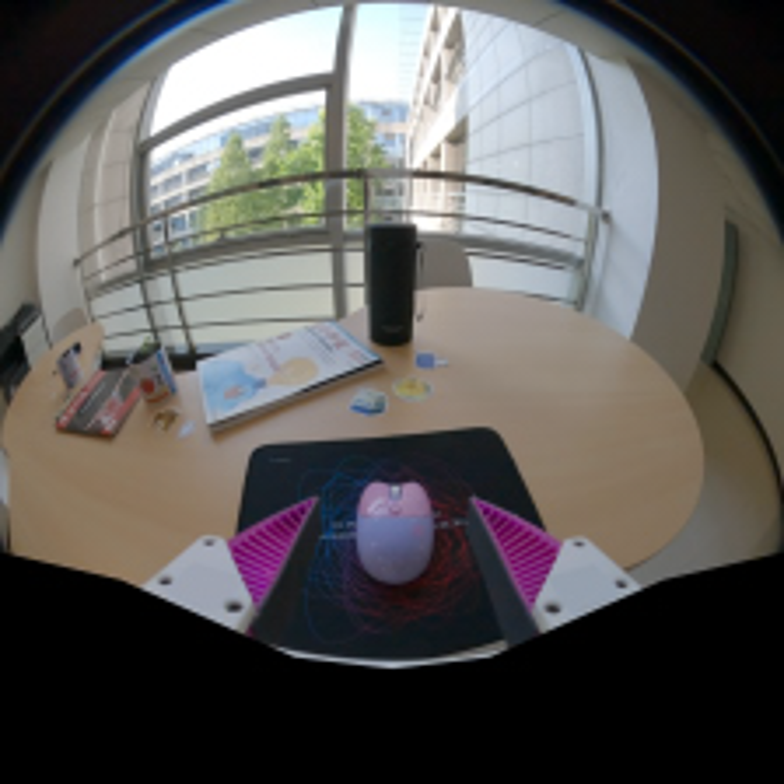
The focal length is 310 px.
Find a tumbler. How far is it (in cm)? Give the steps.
Location: (393, 281)
Edges: (365, 285), (414, 285)
Apparent size = 414 - 365 = 49 px
Real size: about 8.1 cm
Distance = focal length * real size / apparent size = 310 * 8.1 / 49 = 51.2 cm
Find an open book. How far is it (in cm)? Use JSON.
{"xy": [281, 369], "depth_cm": 45.8}
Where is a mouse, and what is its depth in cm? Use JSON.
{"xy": [397, 533], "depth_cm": 22.0}
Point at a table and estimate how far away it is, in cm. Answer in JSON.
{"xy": [579, 404], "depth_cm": 41.9}
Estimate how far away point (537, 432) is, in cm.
37.1
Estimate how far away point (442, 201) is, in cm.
137.6
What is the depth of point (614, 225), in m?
1.182
